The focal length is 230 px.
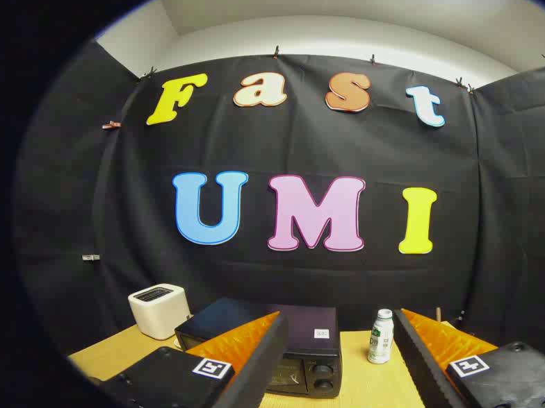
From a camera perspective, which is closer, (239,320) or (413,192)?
(239,320)

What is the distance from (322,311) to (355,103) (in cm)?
93.4

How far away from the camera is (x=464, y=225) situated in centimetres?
73.0

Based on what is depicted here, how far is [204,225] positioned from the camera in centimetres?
87.2

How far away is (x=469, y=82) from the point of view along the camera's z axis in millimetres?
795

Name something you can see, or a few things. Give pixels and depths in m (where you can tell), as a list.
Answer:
- black toaster oven (300, 347): 0.319 m
- small white bottle (381, 336): 0.417 m
- white pop-up toaster (158, 311)

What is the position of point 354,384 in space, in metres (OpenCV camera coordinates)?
(0.144, 0.490, 0.348)

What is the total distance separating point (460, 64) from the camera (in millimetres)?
819

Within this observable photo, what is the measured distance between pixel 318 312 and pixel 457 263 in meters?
0.742

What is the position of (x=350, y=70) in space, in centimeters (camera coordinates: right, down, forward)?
(31.6, -77.3, 90.0)

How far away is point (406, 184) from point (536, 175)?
0.597 metres

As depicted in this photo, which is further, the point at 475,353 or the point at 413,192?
the point at 413,192

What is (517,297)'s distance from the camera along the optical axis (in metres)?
0.416

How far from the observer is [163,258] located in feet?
2.882

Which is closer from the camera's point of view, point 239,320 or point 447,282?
point 239,320

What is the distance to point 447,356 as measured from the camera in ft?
0.180

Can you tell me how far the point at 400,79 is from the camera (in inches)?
33.79

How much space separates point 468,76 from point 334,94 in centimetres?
96.8
